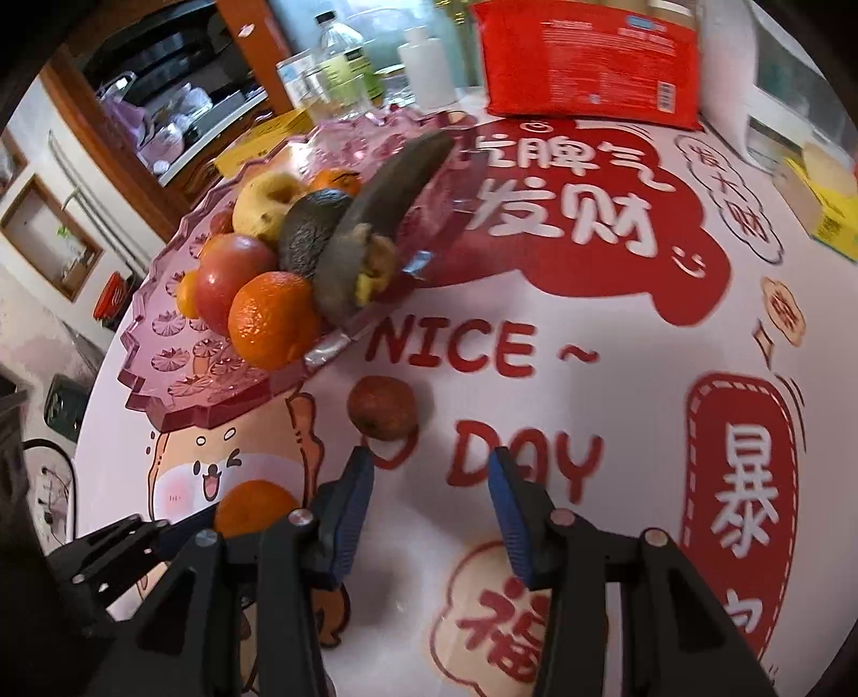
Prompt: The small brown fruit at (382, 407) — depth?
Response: ~13.9 centimeters

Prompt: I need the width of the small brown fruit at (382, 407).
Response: ~3.2 centimeters

